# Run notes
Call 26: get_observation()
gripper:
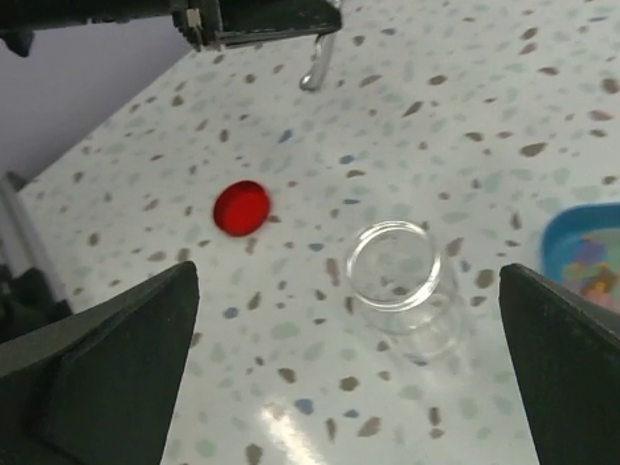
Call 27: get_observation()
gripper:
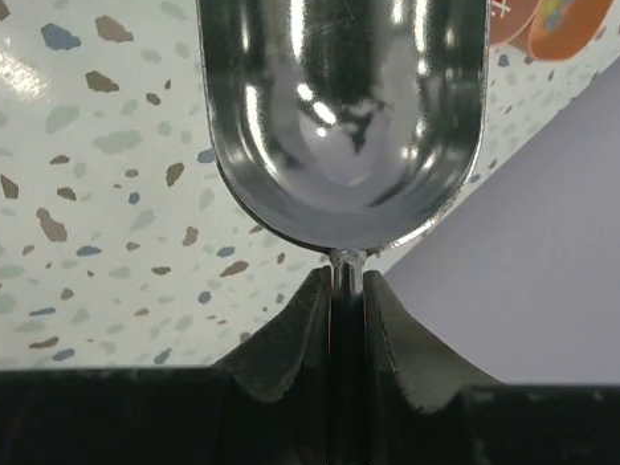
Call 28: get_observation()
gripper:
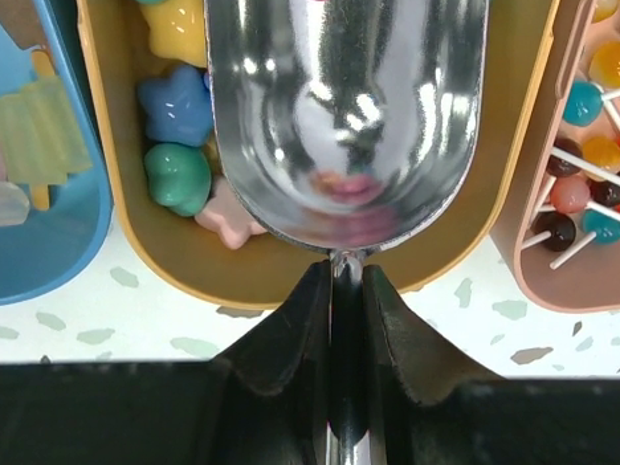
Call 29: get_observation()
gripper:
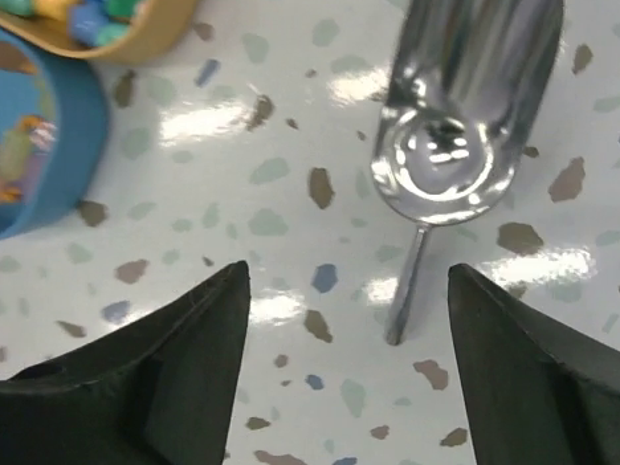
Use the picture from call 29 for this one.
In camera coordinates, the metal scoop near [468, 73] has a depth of 186 millimeters.
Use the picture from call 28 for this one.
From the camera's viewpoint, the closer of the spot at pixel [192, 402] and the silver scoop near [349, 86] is the spot at pixel [192, 402].
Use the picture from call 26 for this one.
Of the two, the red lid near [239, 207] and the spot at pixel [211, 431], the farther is the red lid near [239, 207].
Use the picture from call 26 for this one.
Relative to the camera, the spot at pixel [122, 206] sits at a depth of 645 millimeters.
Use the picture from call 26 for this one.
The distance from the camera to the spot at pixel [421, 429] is 400 millimeters.
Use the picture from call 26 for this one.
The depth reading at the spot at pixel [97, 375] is 95 millimeters.
